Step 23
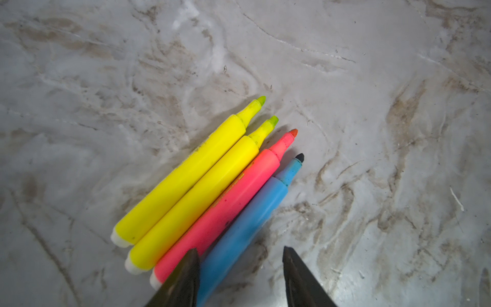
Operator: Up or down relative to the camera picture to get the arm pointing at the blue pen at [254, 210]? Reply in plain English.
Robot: Up.
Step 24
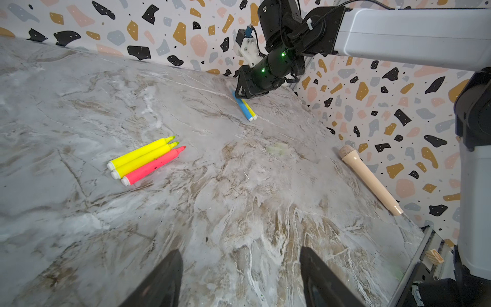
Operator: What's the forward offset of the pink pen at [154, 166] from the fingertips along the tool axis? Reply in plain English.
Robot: 19.3 centimeters ahead.
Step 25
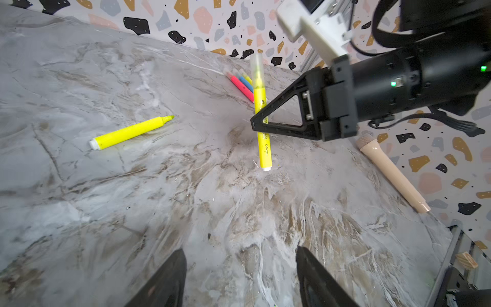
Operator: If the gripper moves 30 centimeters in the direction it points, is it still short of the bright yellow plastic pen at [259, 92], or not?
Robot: No.
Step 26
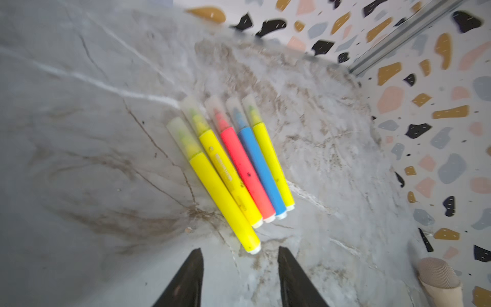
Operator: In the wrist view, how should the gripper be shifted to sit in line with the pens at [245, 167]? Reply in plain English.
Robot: Needs 0.5 centimeters to the right and 0.8 centimeters up to point at the pens at [245, 167].
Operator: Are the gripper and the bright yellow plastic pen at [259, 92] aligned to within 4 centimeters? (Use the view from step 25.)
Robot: No.
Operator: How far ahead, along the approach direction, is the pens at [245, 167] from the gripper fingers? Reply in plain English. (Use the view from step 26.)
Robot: 8.4 centimeters ahead.
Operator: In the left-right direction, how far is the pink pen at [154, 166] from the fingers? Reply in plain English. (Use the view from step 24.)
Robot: Estimate: 14.4 centimeters to the left.
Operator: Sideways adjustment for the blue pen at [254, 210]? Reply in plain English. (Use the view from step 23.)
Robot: It comes to 0.8 centimeters to the right.
